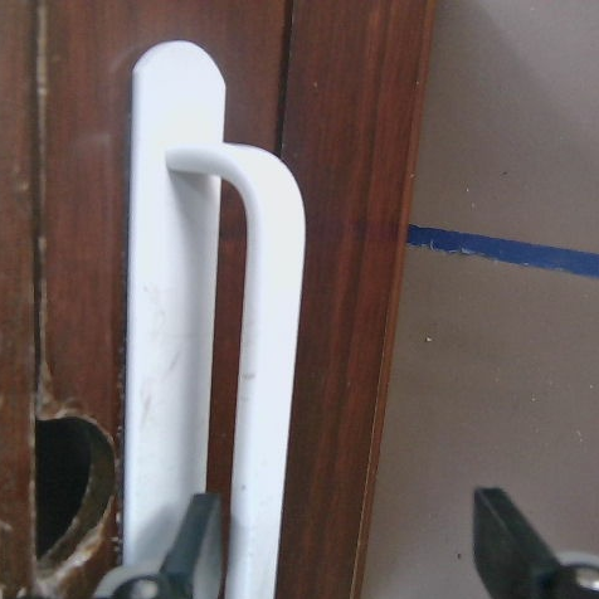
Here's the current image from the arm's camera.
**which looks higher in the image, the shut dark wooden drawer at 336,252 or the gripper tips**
The shut dark wooden drawer at 336,252.

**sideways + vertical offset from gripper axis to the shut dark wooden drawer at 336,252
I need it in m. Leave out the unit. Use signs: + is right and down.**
0.001, -0.071

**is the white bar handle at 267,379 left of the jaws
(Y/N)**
Y.

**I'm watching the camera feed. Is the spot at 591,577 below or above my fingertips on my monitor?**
Below.

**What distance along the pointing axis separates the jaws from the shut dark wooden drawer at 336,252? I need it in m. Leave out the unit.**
0.070

